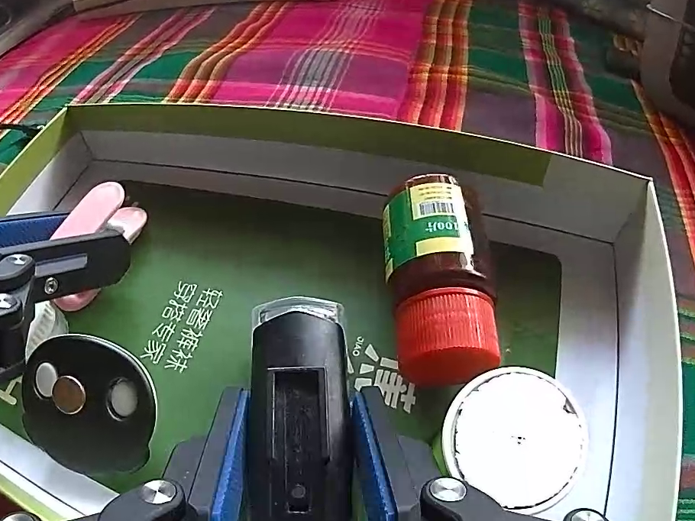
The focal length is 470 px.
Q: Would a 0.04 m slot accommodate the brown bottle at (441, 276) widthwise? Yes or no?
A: yes
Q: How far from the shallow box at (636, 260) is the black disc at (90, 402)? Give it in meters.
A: 0.173
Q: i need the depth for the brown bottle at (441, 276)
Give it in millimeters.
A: 115
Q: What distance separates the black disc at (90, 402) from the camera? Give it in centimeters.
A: 11.9
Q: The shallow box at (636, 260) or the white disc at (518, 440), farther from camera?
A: shallow box
